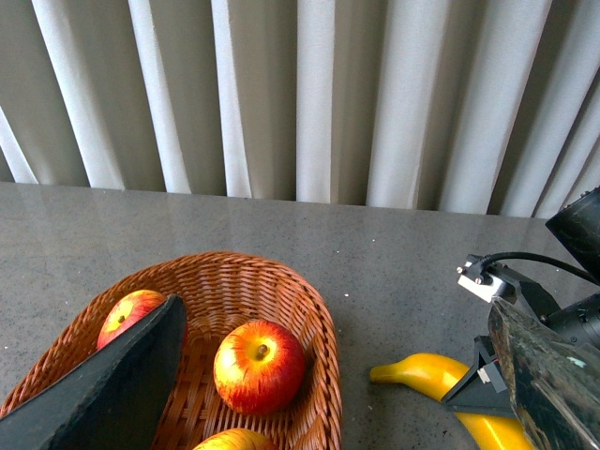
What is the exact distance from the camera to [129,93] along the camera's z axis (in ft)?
2.085

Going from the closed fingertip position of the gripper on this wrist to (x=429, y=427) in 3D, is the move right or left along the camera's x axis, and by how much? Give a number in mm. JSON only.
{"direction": "right", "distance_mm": 105}

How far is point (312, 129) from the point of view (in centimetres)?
58.9

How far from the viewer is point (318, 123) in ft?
1.900

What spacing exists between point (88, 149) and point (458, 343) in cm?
66.3

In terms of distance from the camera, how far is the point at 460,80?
1.867 feet

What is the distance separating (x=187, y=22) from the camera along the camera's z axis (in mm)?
551

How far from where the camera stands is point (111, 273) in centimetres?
50.4

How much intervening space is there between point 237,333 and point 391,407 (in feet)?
0.524

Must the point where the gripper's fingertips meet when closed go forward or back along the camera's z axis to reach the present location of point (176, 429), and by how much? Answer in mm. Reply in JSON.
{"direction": "forward", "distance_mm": 200}

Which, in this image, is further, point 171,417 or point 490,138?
point 490,138

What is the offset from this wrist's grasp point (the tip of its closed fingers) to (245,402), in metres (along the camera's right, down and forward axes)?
(-0.049, 0.107, 0.173)

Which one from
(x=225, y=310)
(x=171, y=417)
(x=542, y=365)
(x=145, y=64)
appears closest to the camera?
(x=542, y=365)

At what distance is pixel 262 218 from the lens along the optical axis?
0.630 metres

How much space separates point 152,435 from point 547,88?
67.0 centimetres

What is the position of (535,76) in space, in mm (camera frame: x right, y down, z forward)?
(352, -227, 550)

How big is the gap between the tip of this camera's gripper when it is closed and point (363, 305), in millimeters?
364

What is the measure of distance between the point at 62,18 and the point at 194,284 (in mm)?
448

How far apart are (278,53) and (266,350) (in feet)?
1.471

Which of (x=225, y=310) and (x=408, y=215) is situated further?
(x=408, y=215)

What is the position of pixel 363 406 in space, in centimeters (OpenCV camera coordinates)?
(5.9, 16.2, 34.0)

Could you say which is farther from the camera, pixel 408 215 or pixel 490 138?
pixel 408 215

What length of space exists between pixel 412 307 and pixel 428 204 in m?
0.301

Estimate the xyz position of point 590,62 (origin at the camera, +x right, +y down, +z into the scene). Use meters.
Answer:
(0.394, -0.226, 0.502)

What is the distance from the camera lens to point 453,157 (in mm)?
632

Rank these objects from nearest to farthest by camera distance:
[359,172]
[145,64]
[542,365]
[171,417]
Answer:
1. [542,365]
2. [171,417]
3. [145,64]
4. [359,172]

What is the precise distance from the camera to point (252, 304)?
16.19 inches
